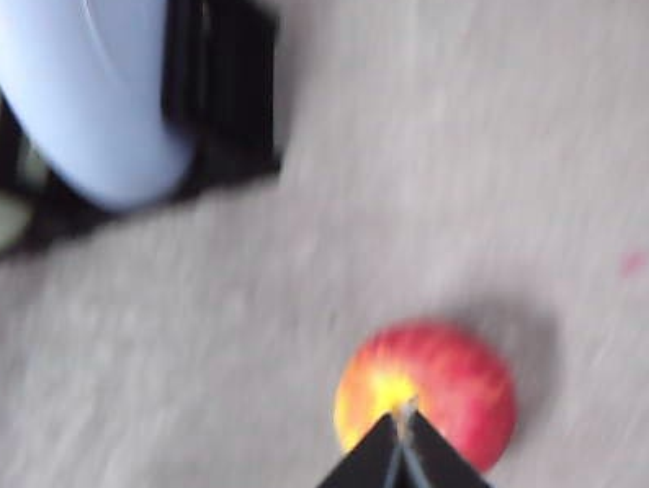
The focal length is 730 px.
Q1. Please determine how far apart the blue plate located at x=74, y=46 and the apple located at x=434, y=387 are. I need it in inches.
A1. 8 inches.

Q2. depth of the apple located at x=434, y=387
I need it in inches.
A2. 11 inches.

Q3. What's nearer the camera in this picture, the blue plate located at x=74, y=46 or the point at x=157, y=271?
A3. The blue plate located at x=74, y=46.

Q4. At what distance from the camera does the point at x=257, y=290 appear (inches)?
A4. 17 inches.

